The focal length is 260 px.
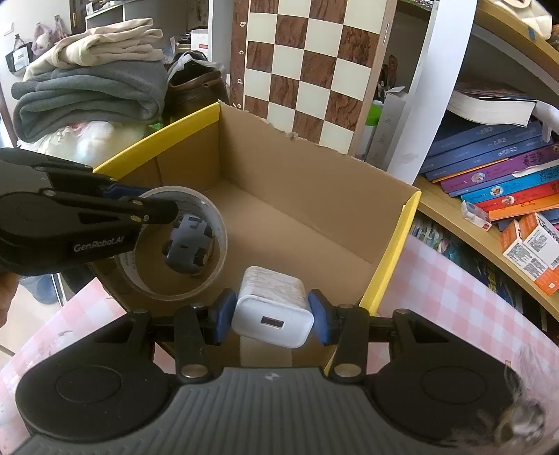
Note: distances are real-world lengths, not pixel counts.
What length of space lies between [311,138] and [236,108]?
9.1 centimetres

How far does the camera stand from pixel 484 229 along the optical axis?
0.300m

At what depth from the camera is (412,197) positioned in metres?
0.200

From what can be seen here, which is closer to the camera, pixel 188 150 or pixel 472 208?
pixel 188 150

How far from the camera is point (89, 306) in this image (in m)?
0.223

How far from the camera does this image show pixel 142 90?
24.6 cm

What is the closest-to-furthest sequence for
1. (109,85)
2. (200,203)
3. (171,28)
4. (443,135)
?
(200,203), (109,85), (443,135), (171,28)

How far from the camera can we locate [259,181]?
1.035 ft

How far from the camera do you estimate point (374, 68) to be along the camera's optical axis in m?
0.167

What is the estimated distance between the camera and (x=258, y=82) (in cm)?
23.2

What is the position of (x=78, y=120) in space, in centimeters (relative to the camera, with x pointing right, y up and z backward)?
(-23.0, 13.4, -22.8)

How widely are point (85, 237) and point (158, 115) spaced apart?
0.804 ft

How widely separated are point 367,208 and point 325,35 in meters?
0.167

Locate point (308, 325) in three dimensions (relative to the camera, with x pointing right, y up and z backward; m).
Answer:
(0.019, -0.046, -0.124)

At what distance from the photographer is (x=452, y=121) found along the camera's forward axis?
0.287 meters

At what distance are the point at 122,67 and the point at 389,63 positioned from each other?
0.425 metres

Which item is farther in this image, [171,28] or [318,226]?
[171,28]
